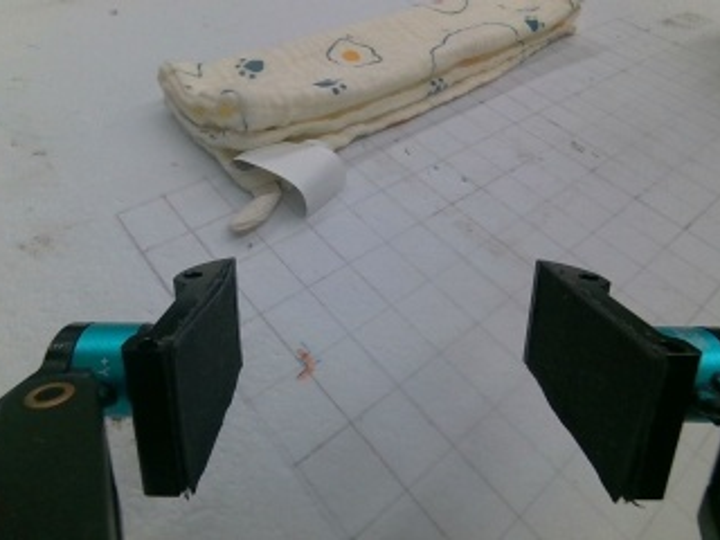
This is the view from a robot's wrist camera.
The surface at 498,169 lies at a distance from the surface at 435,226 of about 57 mm.
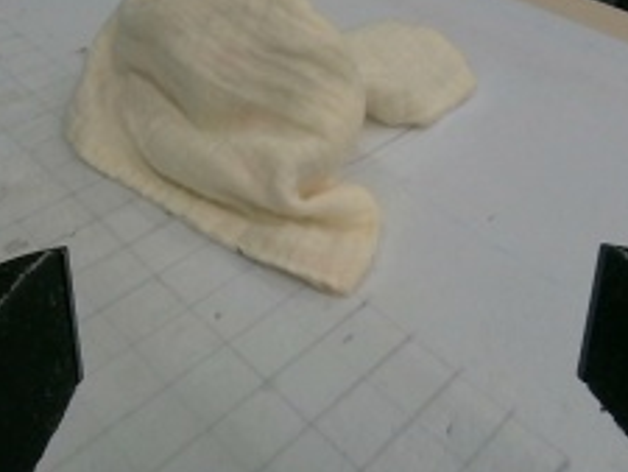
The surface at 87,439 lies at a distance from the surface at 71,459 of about 7 mm.
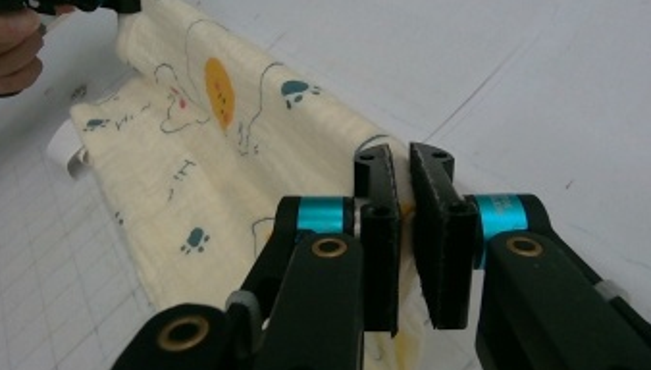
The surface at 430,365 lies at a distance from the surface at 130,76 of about 313 mm.
